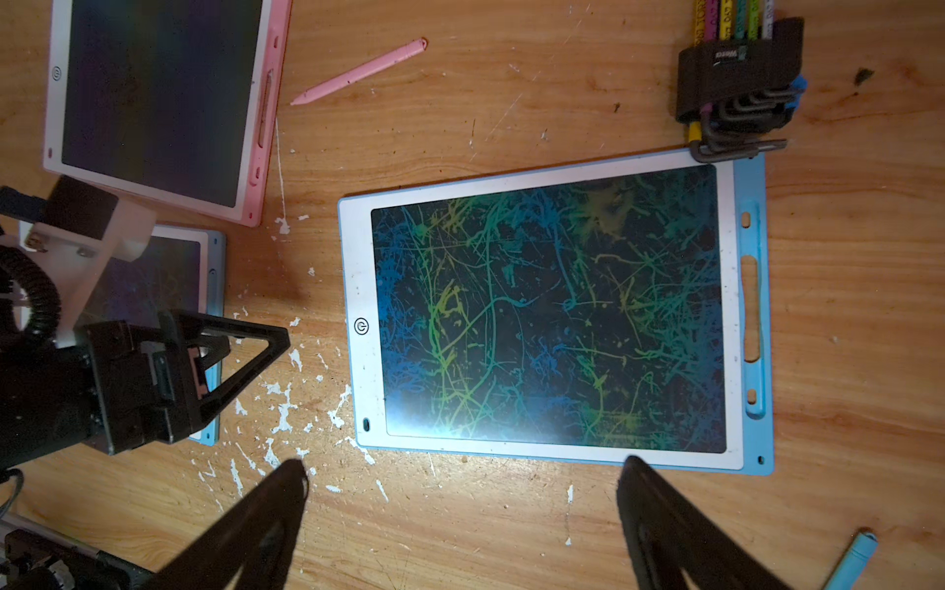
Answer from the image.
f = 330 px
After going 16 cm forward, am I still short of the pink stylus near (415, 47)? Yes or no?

yes

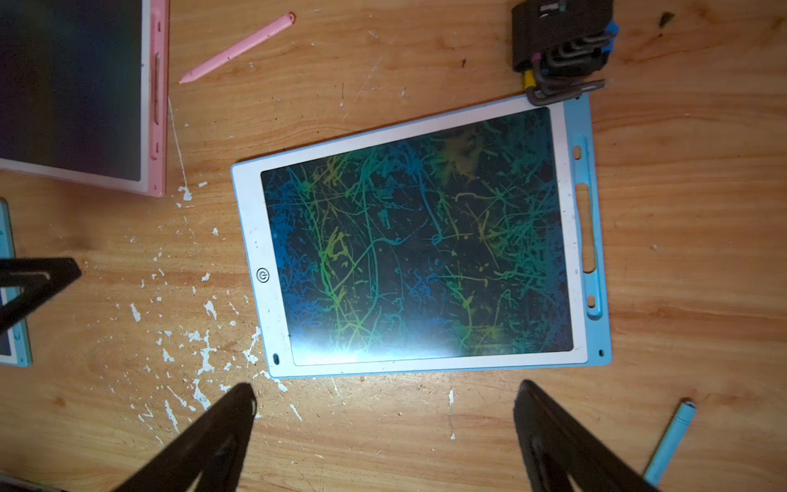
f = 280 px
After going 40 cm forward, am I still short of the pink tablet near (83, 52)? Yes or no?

no

